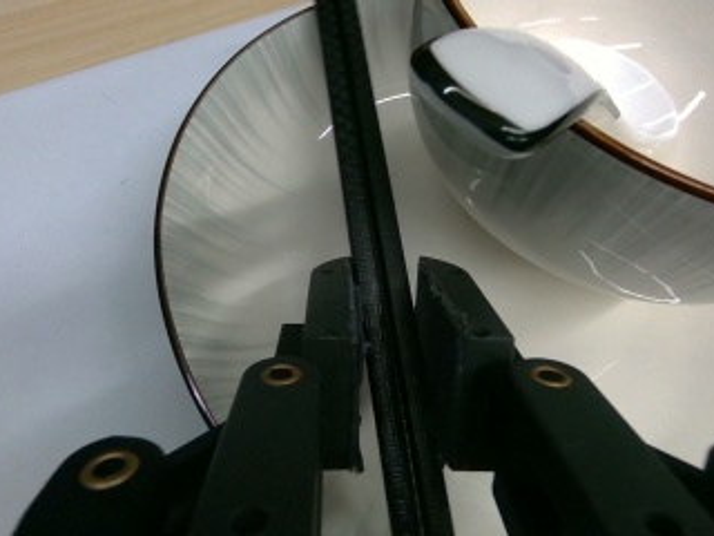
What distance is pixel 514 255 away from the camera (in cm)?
13.9

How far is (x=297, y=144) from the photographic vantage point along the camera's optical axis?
14.3cm

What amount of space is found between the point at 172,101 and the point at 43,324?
0.083 m

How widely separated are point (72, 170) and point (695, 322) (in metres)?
0.185

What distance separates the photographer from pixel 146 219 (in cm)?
13.9

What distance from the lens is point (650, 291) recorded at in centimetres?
9.5

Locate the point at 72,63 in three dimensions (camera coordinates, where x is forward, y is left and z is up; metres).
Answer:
(0.189, 0.114, 0.082)

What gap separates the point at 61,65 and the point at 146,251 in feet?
0.359

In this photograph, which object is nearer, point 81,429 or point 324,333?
point 324,333

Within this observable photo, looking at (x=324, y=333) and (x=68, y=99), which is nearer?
(x=324, y=333)

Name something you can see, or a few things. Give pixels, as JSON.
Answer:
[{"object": "black cable", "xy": [369, 224]}]

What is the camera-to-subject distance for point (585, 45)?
134 mm

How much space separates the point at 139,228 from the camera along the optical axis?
138 mm

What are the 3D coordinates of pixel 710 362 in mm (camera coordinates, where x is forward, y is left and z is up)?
(129, -93, -25)

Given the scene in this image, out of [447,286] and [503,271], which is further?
[503,271]

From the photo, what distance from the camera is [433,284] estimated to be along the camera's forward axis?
0.291ft

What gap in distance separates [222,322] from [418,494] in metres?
0.054

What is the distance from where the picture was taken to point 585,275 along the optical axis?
99 mm
